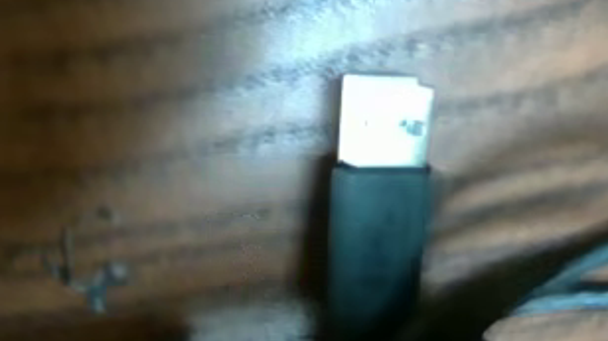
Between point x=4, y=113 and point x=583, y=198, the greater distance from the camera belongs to point x=583, y=198.
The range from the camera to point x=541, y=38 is 10 cm.
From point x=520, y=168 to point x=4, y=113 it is 8 cm.
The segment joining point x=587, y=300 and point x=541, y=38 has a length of 5 cm.
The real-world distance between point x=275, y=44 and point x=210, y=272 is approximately 4 cm.
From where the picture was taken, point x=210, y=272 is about 10 cm away.
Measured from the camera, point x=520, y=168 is 11 cm away.
